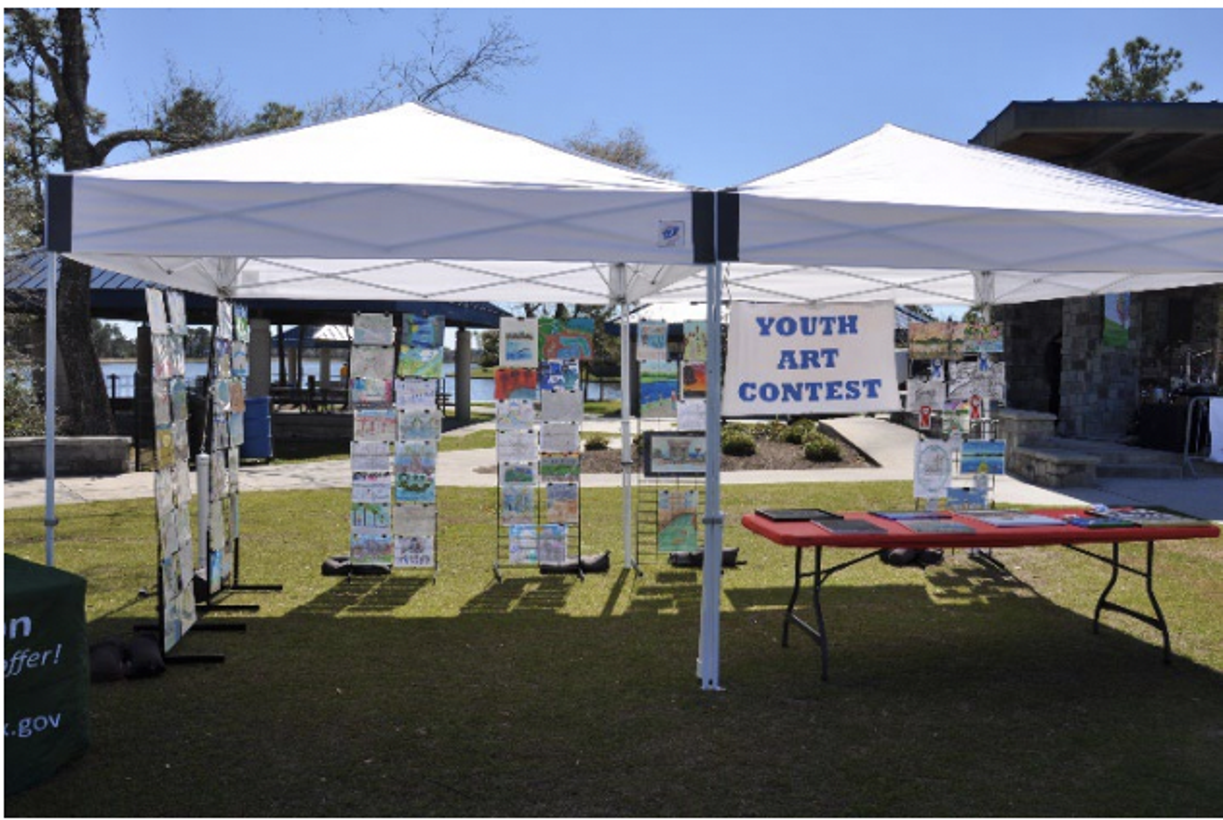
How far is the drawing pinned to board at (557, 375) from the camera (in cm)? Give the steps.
Endpoints: (539, 375), (580, 375)
Physical span ≈ 28.8 cm
Apparent span = 580 - 539 = 41 px
Focal length ≈ 960 px
Depth = focal length * physical span / apparent span = 960 * 28.8 / 41 = 674.3 cm
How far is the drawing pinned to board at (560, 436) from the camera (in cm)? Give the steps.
Endpoints: (538, 438), (580, 438)
Physical span ≈ 29.6 cm
Apparent span = 580 - 538 = 42 px
Depth = focal length * physical span / apparent span = 960 * 29.6 / 42 = 676.6 cm
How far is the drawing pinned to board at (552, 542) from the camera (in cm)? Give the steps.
Endpoints: (552, 524), (552, 566)
Physical span ≈ 30.3 cm
Apparent span = 566 - 524 = 42 px
Depth = focal length * physical span / apparent span = 960 * 30.3 / 42 = 692.6 cm
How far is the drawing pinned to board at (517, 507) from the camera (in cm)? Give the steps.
Endpoints: (517, 485), (517, 524)
Physical span ≈ 27.7 cm
Apparent span = 524 - 485 = 39 px
Depth = focal length * physical span / apparent span = 960 * 27.7 / 39 = 681.8 cm
